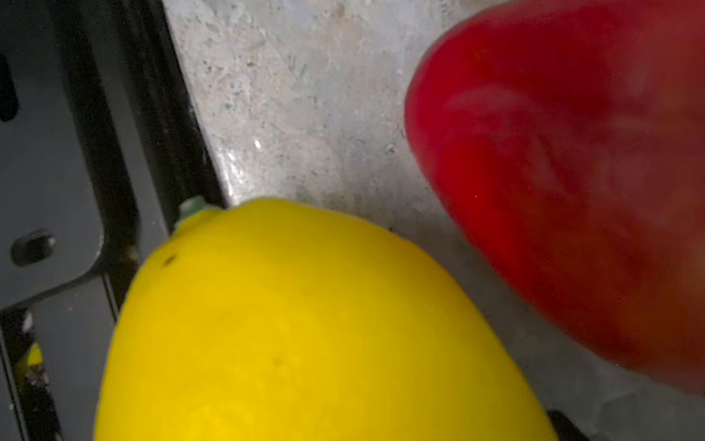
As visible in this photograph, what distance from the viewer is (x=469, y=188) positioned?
8.8 cm

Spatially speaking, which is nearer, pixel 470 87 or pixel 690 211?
pixel 690 211

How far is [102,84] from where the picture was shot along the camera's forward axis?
0.117 m

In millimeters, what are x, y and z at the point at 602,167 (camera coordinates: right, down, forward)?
(34, -7, 70)

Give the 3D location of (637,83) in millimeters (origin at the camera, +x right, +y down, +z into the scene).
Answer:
(39, -18, 70)

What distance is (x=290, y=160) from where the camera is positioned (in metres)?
0.116

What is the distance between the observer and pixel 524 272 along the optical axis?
8.3cm

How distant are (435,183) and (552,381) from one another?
1.92 inches

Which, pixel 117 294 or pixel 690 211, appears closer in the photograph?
pixel 690 211

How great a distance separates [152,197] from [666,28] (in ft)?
0.340

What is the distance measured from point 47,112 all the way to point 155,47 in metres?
0.028

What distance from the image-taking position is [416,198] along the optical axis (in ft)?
0.371

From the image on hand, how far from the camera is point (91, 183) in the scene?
108mm

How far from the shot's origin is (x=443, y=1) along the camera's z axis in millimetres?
111

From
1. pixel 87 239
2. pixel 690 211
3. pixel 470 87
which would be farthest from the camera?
pixel 87 239

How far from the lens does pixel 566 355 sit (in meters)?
0.111

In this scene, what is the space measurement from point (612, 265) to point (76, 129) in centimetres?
10.5

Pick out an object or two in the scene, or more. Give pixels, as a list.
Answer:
- yellow lemon [318,370]
